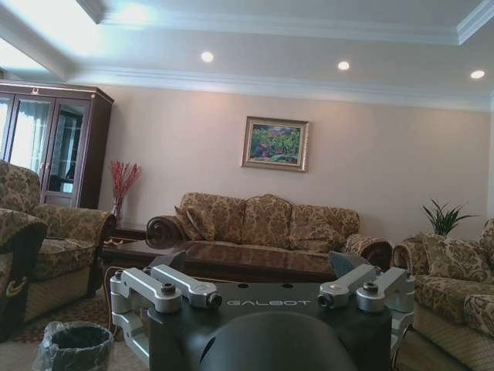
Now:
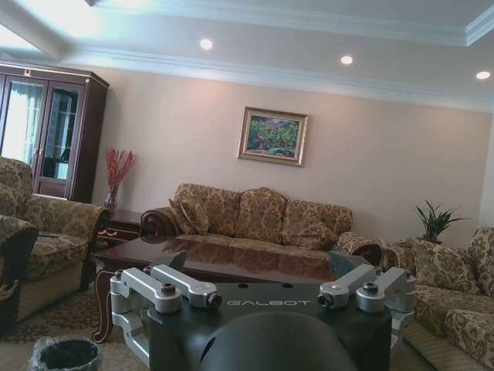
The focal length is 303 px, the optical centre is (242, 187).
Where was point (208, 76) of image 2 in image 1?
[209, 88]
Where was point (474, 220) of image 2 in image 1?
[482, 217]
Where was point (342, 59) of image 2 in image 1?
[339, 65]
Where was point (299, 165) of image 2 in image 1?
[302, 170]
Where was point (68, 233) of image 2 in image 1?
[75, 238]
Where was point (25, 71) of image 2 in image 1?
[33, 89]
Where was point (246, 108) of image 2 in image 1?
[248, 117]
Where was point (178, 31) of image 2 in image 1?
[180, 44]
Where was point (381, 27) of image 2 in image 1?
[375, 30]
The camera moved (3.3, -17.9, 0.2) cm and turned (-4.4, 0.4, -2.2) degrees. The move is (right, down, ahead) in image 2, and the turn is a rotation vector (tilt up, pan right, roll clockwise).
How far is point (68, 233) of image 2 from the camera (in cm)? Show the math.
Match in image 1: (75, 238)
Lens distortion: small
Corrected for the turn = (75, 238) rotated by (4.4, -0.4, 2.2) degrees = (72, 208)
Disparity in y = 208 − 233 = -25 px
Pixels from centre = 208 − 187 = 21 px
Depth = (focal length × move down − pixels from centre × move ahead) / disparity = (303 × (-17.9) − 21 × 0.2) / (-25) = (-5423.7 − 4.2) / (-25) = -5427.9 / (-25) = 217.1 cm
